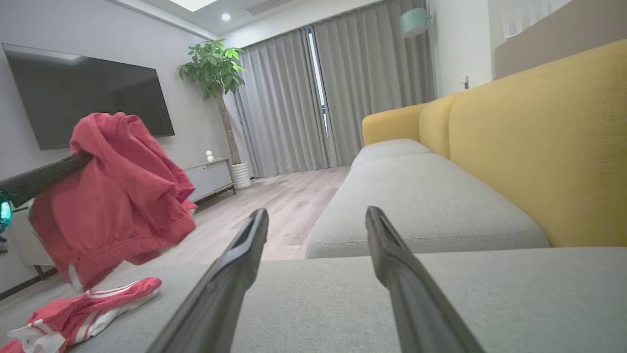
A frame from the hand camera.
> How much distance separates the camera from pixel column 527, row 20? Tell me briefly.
Looks like 1.25m.
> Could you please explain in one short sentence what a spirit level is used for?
A spirit level is used to check whether a surface is perfectly horizontal or vertical.
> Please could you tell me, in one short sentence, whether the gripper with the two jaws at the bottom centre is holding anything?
No, its two jaws are open with nothing held between them.
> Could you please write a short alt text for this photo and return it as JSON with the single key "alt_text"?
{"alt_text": "A living room seen from a robot gripper's camera, with a grey and yellow sofa, red clothing on the left, a wall-mounted screen, a potted plant and grey curtains."}
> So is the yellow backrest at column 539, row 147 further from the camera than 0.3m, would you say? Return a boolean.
true
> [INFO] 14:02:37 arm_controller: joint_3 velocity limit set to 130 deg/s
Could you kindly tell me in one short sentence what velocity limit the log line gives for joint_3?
The velocity limit for joint_3 is set to 130 deg/s.
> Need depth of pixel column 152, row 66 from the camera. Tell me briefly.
It's roughly 2.54m from the lens.
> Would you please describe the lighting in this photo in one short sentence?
The room is brightly and fairly evenly lit, with ceiling lights visible at the top.
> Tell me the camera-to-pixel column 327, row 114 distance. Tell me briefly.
Approximately 3.57m.
